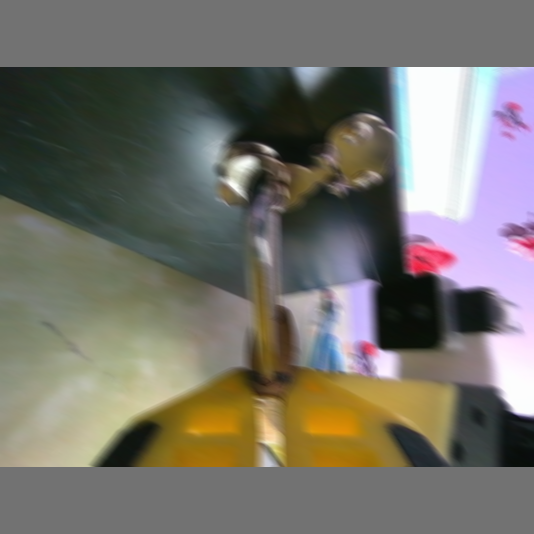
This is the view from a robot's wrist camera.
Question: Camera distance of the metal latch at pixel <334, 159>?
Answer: About 7.0 centimeters

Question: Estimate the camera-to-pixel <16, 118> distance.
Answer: About 7.0 centimeters

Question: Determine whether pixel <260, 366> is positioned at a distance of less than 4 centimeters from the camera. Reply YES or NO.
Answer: NO

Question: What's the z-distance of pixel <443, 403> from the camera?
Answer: About 9.5 centimeters

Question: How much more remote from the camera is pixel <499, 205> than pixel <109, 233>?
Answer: About 49.5 centimeters

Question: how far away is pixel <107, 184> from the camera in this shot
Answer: About 9.3 centimeters

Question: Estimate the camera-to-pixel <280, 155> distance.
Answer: About 7.4 centimeters

